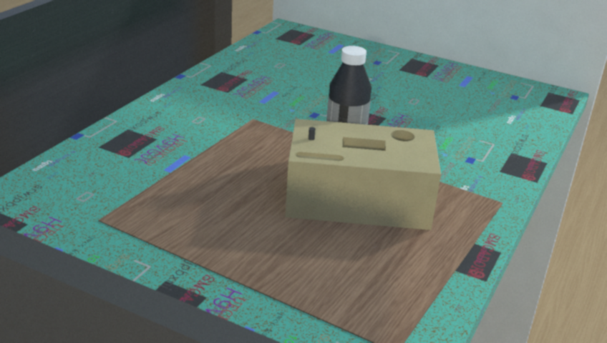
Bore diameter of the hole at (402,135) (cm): 2.9 centimetres
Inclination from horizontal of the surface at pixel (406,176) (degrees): 90°
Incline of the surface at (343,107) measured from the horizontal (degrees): 90°
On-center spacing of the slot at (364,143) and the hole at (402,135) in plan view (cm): 5.6 centimetres
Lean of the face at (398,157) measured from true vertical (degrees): 90°
